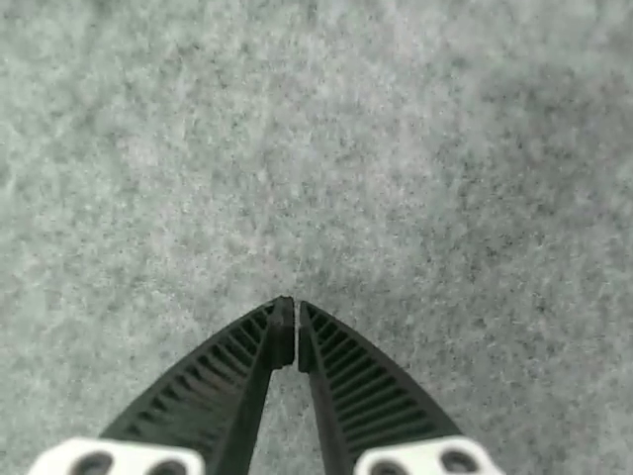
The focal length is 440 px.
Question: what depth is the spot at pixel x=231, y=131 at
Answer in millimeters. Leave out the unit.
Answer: 140

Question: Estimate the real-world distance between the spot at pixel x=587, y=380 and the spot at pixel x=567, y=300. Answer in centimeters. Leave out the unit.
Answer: 2.6

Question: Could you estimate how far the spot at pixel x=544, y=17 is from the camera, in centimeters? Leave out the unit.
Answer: 14.9

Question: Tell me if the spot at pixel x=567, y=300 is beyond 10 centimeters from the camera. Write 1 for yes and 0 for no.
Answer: 1

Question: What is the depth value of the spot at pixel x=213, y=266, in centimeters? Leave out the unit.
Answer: 13.7

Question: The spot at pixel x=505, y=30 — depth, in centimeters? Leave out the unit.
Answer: 14.8

